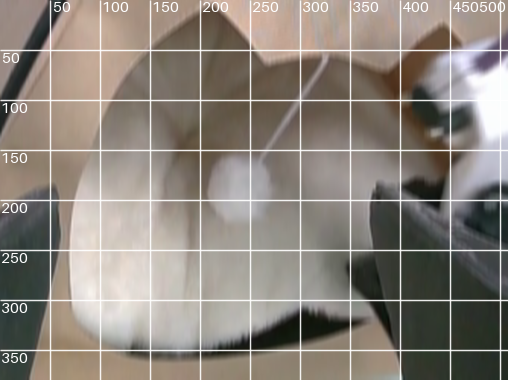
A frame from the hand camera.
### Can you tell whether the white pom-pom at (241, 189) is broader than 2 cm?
yes

